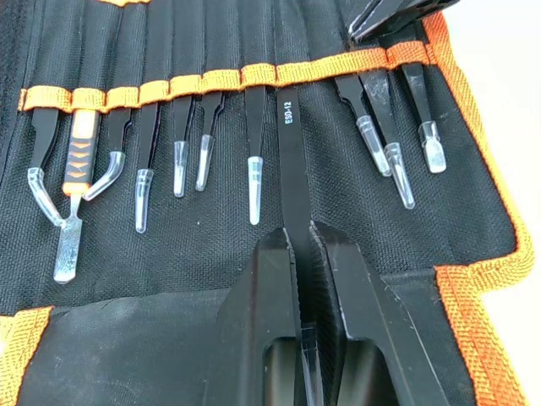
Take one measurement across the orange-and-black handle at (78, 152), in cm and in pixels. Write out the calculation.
True size ≈ 1.1 cm
Edge pixels: (68, 151), (95, 155)
Size in the image = sqrt((95 - 68)^2 + (155 - 151)^2) = 27 px
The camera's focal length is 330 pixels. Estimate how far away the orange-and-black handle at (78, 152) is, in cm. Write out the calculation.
Distance = focal length * true size / size in the image = 330 * 1.1 / 27 = 13.4 cm
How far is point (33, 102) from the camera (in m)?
0.146
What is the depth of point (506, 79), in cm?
13.4
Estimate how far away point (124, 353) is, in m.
0.103
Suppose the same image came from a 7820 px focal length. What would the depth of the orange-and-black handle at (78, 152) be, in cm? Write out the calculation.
Distance = focal length * true size / size in the image = 7820 * 1.1 / 27 = 318.6 cm
